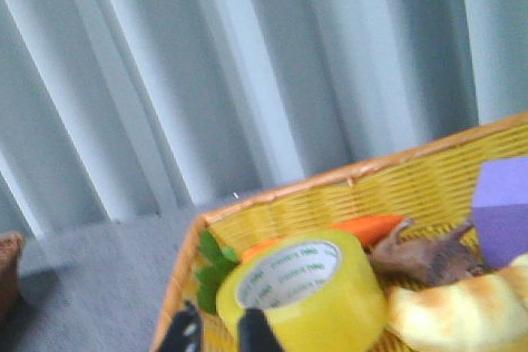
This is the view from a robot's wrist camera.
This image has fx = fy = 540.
1. If this photo is mirrored horizontally, which side of the tape @ column 332, row 279 will the purple block @ column 517, row 201 be on, right or left?
left
2. In an upside-down mirrored copy of this picture, flipped only top to bottom, which half holds the purple block @ column 517, row 201: left or right?
right
